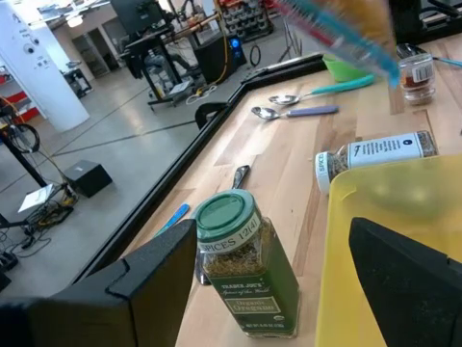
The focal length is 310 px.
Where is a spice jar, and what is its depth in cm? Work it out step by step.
Pixel: (417, 71)
Edge pixels: (415, 55), (419, 104)
Apparent size = sqrt((419 - 415)**2 + (104 - 55)**2) = 49 px
Actual size ~ 6.3 cm
Depth = focal length * actual size / apparent size = 310 * 6.3 / 49 = 39.9 cm
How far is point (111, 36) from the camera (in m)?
5.36
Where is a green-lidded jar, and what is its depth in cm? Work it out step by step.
Pixel: (247, 268)
Edge pixels: (213, 284), (284, 252)
Apparent size = sqrt((284 - 213)**2 + (284 - 252)**2) = 78 px
Actual size ~ 5.3 cm
Depth = focal length * actual size / apparent size = 310 * 5.3 / 78 = 21.1 cm
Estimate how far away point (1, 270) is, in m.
2.35
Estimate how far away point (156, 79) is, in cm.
496.5
